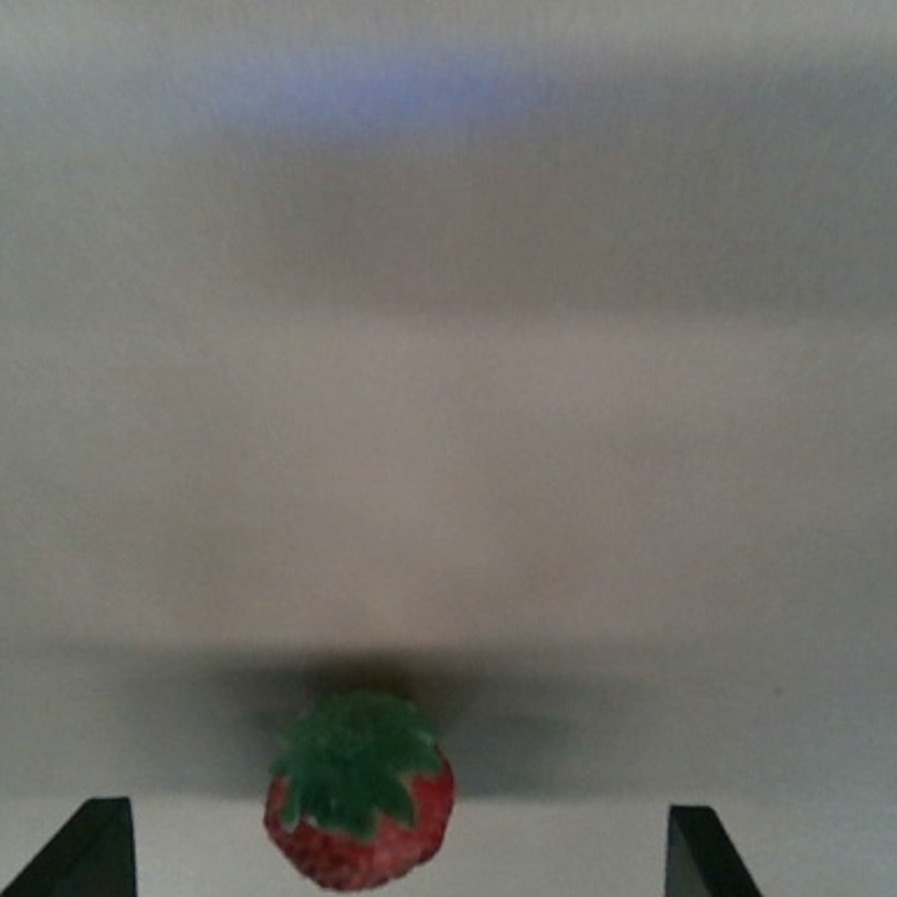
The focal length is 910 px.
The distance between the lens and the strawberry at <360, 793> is 0.142 metres.
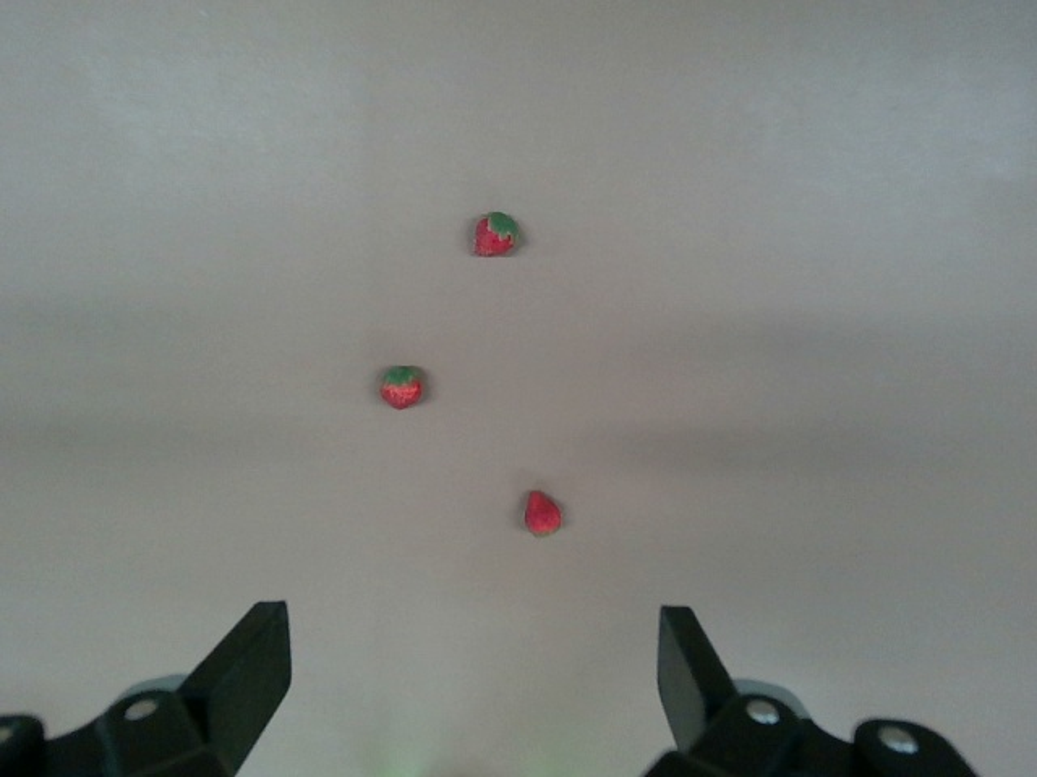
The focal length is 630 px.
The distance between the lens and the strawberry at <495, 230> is 0.457 metres.
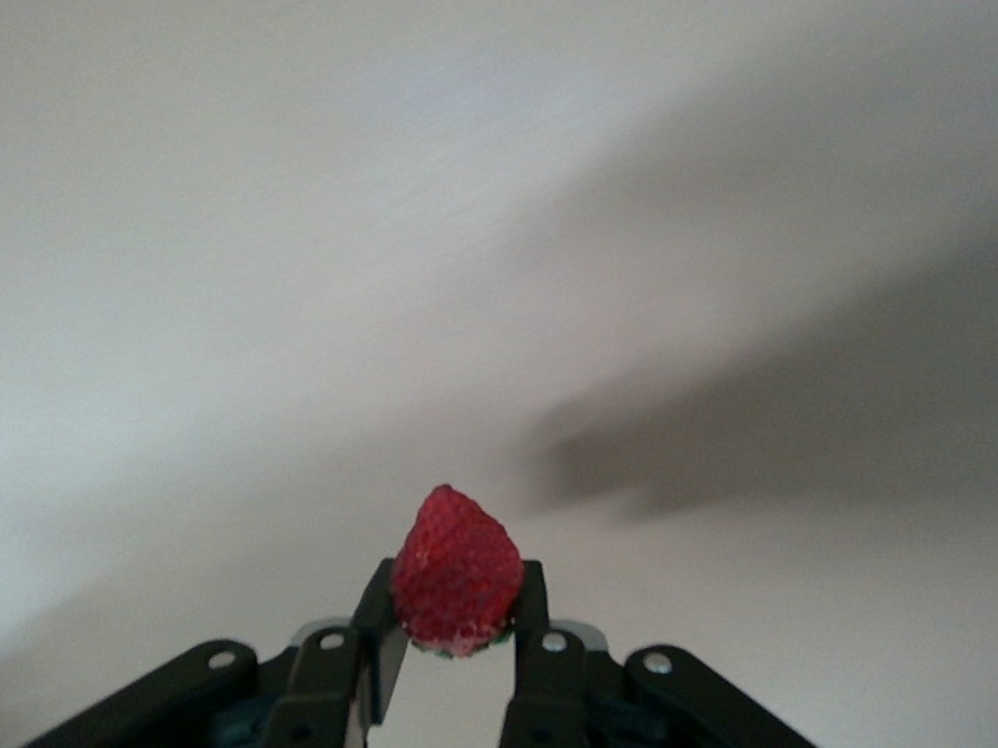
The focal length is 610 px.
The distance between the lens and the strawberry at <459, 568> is 0.130 metres.
